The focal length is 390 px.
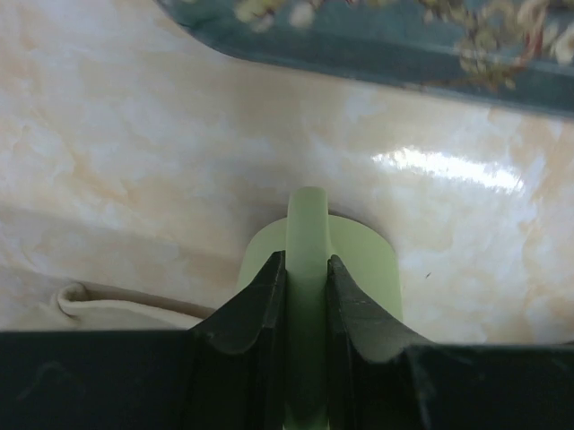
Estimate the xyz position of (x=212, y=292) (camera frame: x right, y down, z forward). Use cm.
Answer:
(-4.7, 4.9, 24.6)

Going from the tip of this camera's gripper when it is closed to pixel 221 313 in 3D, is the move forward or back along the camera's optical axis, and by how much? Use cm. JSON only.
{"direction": "back", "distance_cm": 5.9}

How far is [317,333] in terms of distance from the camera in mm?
106

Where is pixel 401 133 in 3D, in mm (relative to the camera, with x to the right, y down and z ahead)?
(48, -35, 161)

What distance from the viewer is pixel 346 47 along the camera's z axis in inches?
5.53

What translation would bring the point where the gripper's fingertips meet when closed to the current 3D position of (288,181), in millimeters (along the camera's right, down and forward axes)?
(-6, -35, 38)

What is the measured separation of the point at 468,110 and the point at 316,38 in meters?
0.066

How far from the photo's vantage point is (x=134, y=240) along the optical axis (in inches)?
9.21

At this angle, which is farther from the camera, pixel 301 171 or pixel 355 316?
pixel 301 171

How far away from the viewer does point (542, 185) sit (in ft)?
0.525

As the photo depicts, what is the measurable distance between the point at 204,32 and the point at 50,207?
6.20 inches

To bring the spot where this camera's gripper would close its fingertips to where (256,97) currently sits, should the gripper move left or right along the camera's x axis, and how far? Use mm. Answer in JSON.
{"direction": "left", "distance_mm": 20}

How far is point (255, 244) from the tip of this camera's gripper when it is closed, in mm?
61

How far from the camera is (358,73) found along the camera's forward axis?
0.134 m

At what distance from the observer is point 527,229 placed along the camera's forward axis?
0.569 feet

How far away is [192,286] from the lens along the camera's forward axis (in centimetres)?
24.7

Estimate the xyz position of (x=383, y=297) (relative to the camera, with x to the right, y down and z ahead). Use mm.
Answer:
(42, 36, 166)

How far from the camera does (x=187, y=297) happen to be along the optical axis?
0.255 m

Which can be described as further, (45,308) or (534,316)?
(45,308)

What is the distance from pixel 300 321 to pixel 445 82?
0.093 m

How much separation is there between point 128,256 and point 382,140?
170mm

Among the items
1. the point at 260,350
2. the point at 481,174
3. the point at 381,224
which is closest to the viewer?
the point at 260,350

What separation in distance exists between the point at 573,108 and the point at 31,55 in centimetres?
22.1

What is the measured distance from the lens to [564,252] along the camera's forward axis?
176 millimetres

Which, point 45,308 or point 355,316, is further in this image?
point 45,308

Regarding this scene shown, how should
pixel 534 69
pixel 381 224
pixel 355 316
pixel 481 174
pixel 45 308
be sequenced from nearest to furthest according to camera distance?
1. pixel 355 316
2. pixel 534 69
3. pixel 481 174
4. pixel 381 224
5. pixel 45 308

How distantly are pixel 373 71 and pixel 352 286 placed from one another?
0.076 m
